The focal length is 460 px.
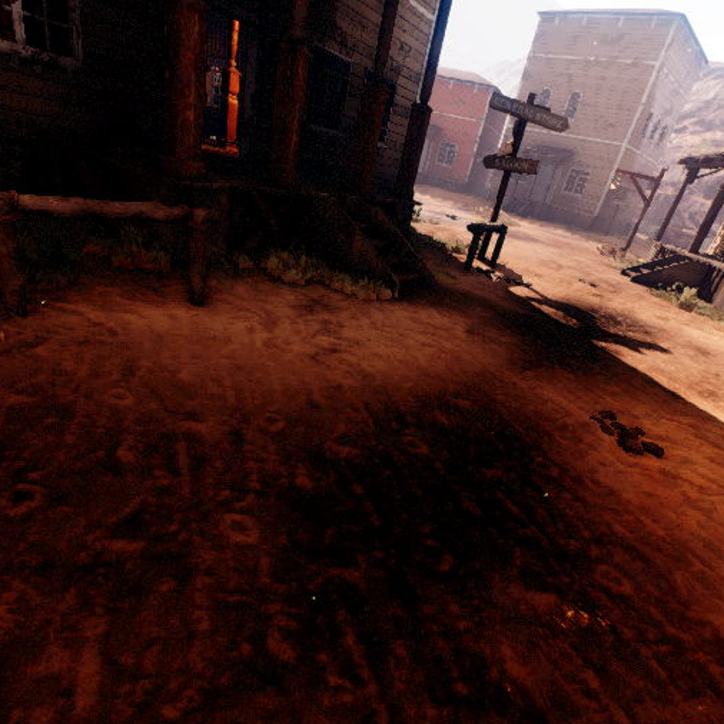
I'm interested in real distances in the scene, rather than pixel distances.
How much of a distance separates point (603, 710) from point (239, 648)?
1.44 m

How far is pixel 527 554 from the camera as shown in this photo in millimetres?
2403

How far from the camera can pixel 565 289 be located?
9.95 meters

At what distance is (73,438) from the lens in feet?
8.35

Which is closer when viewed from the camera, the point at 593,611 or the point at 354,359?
the point at 593,611

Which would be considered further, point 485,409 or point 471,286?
point 471,286

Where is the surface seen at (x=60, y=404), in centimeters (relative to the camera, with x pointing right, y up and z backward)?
(-184, -27, -282)

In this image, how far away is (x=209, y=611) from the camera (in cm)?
176

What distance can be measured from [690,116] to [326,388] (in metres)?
71.4

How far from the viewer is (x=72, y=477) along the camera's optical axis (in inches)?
90.4

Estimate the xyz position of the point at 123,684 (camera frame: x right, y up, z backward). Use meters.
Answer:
(-0.80, -1.09, -1.47)

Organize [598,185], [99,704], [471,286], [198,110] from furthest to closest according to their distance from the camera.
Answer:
[598,185]
[471,286]
[198,110]
[99,704]

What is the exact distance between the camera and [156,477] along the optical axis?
241cm

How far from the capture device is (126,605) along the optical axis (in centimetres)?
173

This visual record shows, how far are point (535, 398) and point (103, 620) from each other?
12.5 ft

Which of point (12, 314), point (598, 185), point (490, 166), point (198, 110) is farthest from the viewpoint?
point (598, 185)

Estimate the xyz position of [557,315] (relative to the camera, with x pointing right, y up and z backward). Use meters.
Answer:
(3.25, 0.75, -7.66)

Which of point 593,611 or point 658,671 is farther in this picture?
point 593,611

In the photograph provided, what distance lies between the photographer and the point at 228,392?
3296 mm

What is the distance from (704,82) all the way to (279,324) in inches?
3186

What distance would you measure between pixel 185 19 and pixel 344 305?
10.6 ft

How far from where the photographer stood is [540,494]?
116 inches

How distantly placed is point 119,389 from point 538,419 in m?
3.29
